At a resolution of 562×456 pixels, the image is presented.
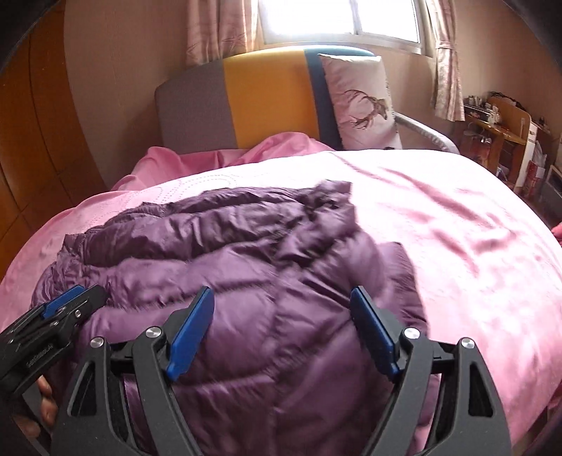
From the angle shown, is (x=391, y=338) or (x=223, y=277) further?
(x=223, y=277)

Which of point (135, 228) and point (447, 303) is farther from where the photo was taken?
point (135, 228)

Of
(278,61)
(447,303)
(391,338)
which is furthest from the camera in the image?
(278,61)

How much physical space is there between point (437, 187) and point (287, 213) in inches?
11.23

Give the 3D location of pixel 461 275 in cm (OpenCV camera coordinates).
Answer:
(20.4, 4.6, 17.8)

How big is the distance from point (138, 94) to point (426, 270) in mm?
1572

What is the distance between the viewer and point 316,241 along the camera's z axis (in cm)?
16.1

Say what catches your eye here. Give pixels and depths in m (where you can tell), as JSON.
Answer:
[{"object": "deer-print pillow", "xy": [361, 102], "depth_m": 0.737}, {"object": "cluttered wooden desk", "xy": [498, 126]}, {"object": "pink bedspread", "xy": [456, 228], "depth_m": 0.229}]

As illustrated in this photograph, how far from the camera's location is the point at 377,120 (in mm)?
768

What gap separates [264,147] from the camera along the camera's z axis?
33.58 inches

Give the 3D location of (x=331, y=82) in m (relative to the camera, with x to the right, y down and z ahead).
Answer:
(0.213, -0.659, 0.747)

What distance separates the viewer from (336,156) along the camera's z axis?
408 millimetres

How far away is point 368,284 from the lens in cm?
13.4

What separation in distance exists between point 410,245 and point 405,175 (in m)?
0.170

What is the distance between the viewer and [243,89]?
801mm

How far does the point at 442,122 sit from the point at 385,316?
175.5 cm

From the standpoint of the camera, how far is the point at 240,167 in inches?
17.00

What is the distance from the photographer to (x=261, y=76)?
77.7cm
